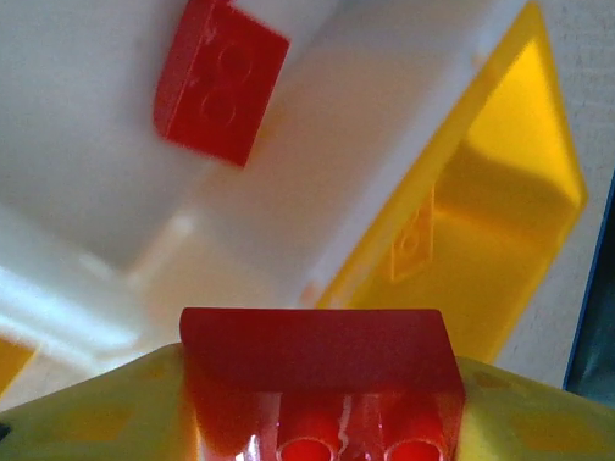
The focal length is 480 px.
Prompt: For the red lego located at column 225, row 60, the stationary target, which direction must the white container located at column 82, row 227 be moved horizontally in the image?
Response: right

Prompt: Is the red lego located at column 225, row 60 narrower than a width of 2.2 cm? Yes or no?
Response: no

